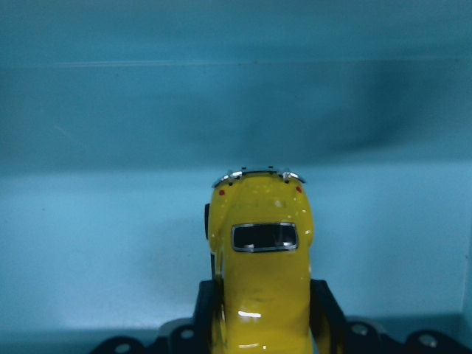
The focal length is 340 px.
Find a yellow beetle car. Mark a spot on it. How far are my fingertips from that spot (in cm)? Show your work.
Where the fingertips would meet: at (262, 300), depth ≈ 16.0 cm
Yellow beetle car: at (259, 219), depth ≈ 14.1 cm
Forward = object depth - fingertip depth = 14.1 - 16.0 = -1.9 cm
Right of the fingertips ≈ -0.3 cm
Down from the fingertips ≈ -4.0 cm
Total distance = sqrt(forward^2 + right^2 + down^2) = sqrt((-1.9)^2 + (-0.3)^2 + (-4.0)^2) = 4.4 cm
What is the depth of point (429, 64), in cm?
18.2
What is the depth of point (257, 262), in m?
0.14
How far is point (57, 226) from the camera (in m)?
0.20
